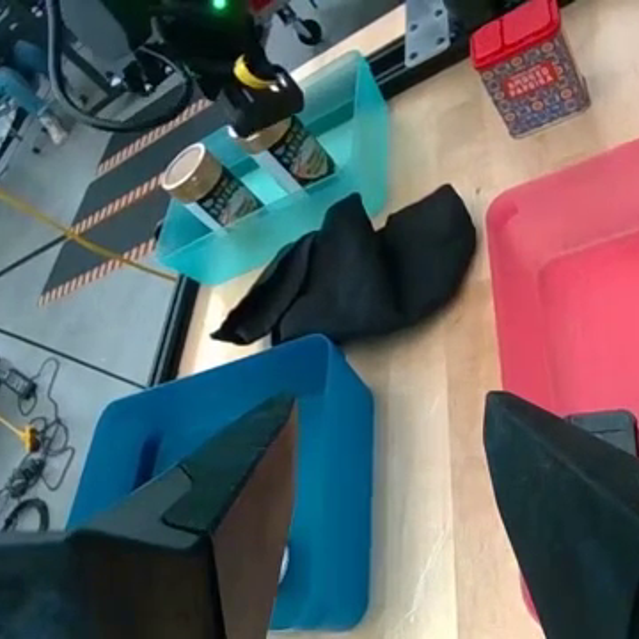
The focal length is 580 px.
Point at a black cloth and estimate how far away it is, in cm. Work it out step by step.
Pixel: (359, 281)
Opposite edges: (336, 204), (349, 340)
Apparent size = √((349 - 336)² + (340 - 204)²) = 137 px
True size ≈ 11.0 cm
Depth = focal length × true size / apparent size = 580 × 11.0 / 137 = 46.6 cm
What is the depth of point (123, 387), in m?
2.280
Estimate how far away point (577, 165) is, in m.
0.338
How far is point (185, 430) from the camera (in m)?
0.521
